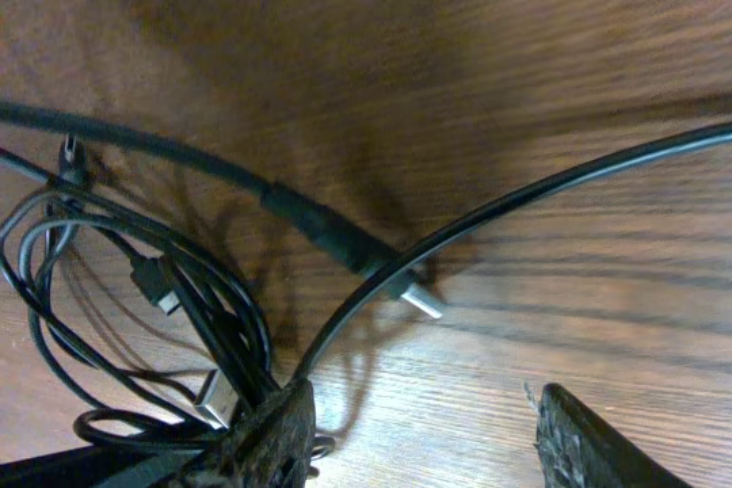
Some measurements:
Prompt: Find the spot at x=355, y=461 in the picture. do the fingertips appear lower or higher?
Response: higher

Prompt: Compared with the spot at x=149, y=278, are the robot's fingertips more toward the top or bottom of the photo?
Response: bottom

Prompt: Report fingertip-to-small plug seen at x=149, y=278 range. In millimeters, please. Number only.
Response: 117

